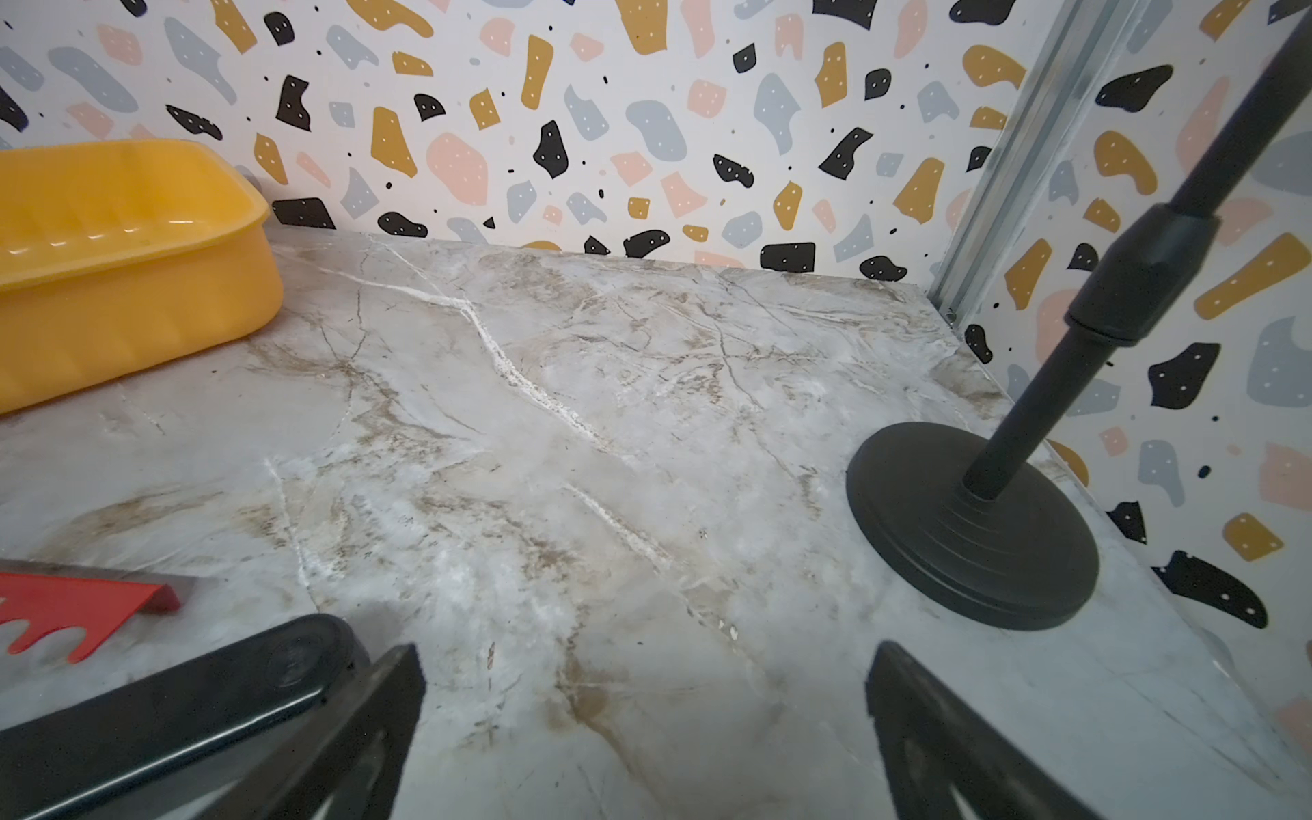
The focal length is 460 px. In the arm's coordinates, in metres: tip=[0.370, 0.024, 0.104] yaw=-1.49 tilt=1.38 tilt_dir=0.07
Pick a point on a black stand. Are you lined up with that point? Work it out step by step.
Black stand: at (972, 524)
Spot straight below the gripper: (629, 807)
Gap right in the picture ~ 0.160 m
Gap up in the picture ~ 0.099 m
Picture right, in the arm's axes = (cos(yaw), sin(yaw)) = (cos(-1.49), sin(-1.49)) = (0.081, -0.997)
Picture up, in the arm's axes = (-sin(yaw), cos(yaw)) = (0.997, 0.081)
Move = gap right * picture right + gap up * picture up = 0.160 * (0.081, -0.997) + 0.099 * (0.997, 0.081) = (0.112, -0.152) m
Goal = tip + move = (0.370, 0.024) + (0.112, -0.152) = (0.482, -0.128) m
Length of the move = sqrt(0.112**2 + (-0.152)**2) = 0.189 m
Lined up (within 0.02 m)? 0.189 >= 0.02, so no
